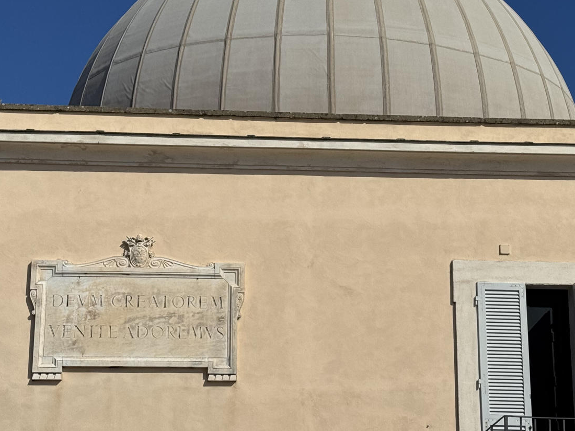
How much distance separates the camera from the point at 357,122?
14.2 m

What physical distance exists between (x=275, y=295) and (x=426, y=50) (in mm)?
4877

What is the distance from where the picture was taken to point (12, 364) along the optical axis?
13.0 m

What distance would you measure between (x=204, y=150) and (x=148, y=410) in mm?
3043

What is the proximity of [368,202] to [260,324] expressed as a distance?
194 cm

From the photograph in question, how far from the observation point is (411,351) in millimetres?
13316

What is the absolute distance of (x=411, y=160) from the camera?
13.8m

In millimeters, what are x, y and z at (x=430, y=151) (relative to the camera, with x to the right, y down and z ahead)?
(1689, -753, 13644)

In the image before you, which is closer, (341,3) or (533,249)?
(533,249)

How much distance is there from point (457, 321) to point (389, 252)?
1.11 metres

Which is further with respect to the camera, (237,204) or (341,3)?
(341,3)

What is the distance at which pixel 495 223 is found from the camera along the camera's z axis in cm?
1370

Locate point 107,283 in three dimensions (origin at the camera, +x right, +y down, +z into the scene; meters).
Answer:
(-2.03, 0.77, 13.14)

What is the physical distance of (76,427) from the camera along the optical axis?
42.2 feet

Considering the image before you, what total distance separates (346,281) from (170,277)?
203cm

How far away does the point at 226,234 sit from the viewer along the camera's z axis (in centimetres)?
1348

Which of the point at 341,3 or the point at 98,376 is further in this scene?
the point at 341,3

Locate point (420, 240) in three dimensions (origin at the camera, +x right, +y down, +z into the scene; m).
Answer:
(1.57, 0.29, 13.63)

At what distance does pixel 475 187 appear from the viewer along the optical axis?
45.3ft

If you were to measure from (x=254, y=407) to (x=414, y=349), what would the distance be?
6.40ft

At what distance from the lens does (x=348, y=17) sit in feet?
53.7
